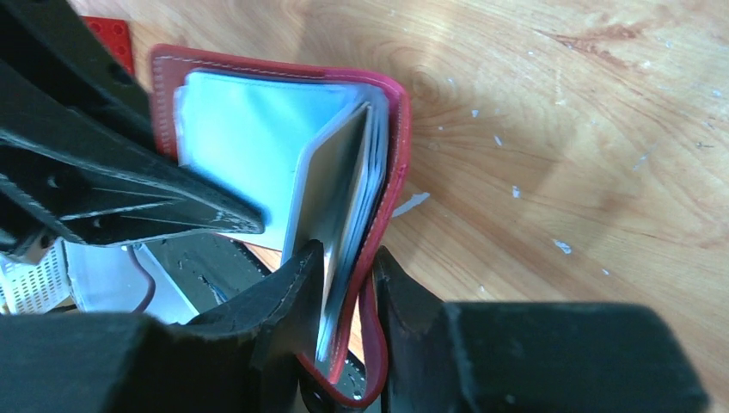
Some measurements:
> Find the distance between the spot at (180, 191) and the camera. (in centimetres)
13.8
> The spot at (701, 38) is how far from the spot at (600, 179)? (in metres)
0.045
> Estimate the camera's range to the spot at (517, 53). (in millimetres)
130
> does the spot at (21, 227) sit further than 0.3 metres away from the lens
no
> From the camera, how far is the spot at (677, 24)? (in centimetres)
10.3
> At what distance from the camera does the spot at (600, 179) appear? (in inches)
4.9
